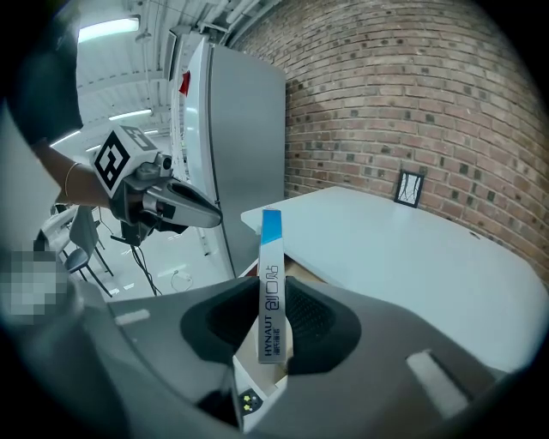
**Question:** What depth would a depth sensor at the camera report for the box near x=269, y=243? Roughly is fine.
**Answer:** roughly 12 centimeters

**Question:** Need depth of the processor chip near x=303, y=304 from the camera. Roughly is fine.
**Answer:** processor chip not visible

